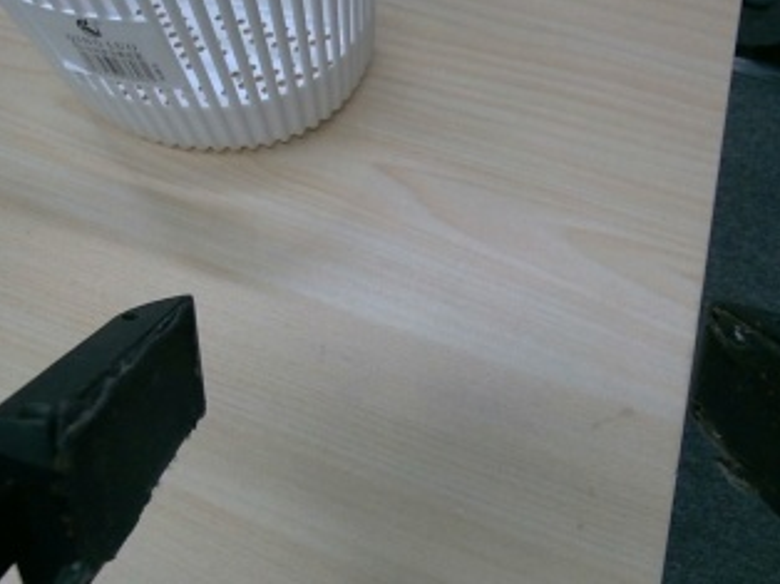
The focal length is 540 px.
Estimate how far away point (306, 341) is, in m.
0.21
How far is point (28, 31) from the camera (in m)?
0.20
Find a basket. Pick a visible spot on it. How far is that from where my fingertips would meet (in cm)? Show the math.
Where the fingertips would meet: at (438, 327), depth ≈ 11.2 cm
Basket: at (217, 68), depth ≈ 20.0 cm
Forward = object depth - fingertip depth = 20.0 - 11.2 = 8.8 cm
Right of the fingertips ≈ -7.5 cm
Down from the fingertips ≈ -9.0 cm
Straight-line distance = sqrt(forward^2 + right^2 + down^2) = sqrt(8.8^2 + (-7.5)^2 + (-9.0)^2) = 14.7 cm
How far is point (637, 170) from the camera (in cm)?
24.7
